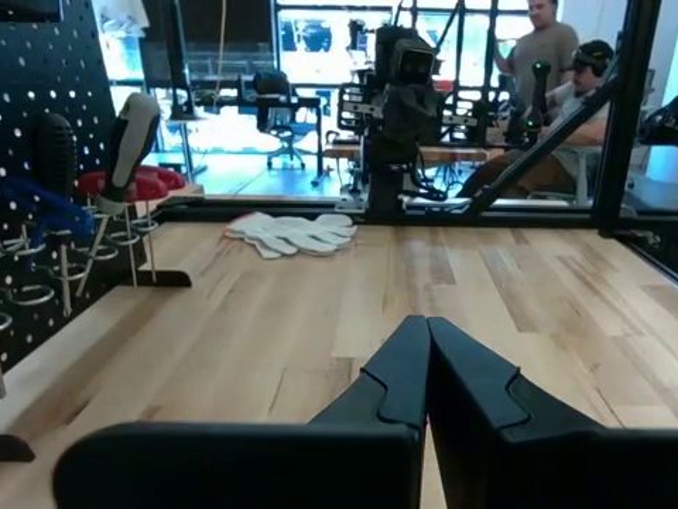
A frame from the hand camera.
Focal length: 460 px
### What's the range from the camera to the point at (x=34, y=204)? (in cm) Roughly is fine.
35

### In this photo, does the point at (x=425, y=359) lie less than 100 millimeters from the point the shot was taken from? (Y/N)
Y

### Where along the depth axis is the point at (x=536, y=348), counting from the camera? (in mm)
360

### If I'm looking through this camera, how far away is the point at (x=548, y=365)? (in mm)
339

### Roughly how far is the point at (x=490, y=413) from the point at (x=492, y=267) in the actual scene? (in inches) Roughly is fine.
18

